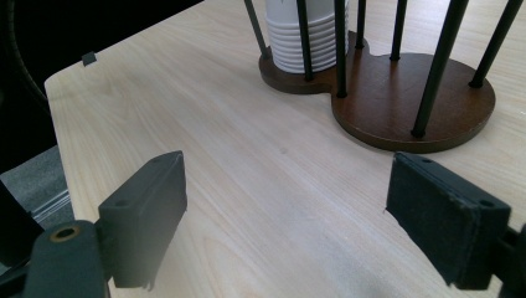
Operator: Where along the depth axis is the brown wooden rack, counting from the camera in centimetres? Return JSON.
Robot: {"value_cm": 19.2}
